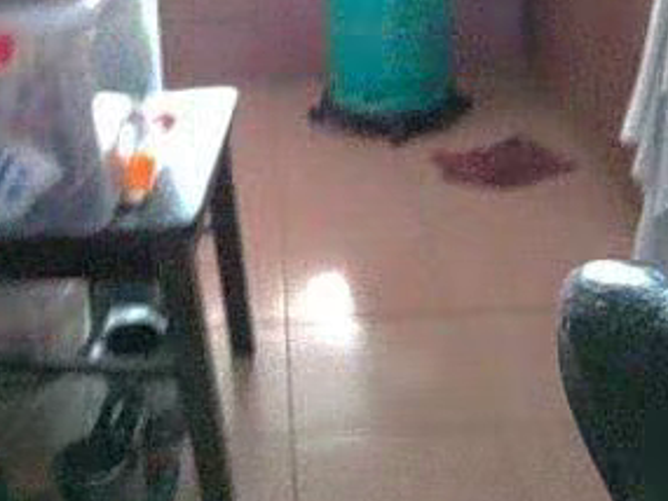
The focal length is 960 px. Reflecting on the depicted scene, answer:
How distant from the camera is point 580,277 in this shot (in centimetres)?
10.5

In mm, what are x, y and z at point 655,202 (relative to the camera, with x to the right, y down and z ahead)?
(470, -73, 1481)

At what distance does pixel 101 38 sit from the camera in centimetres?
93.3

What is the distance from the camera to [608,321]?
97 mm

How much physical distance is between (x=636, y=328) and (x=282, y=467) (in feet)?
3.873

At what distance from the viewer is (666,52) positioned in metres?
1.367

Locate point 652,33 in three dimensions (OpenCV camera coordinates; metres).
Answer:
(0.439, -0.304, 1.382)

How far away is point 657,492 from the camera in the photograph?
90 mm

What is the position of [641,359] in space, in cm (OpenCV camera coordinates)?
(2.8, 1.0, 9.1)

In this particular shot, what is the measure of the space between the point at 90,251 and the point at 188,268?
0.103 meters

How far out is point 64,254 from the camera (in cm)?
95.2

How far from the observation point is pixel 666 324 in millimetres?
88

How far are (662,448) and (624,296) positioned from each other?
15 millimetres

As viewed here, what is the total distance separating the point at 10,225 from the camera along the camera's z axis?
941 mm

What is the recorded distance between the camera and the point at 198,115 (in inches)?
46.94
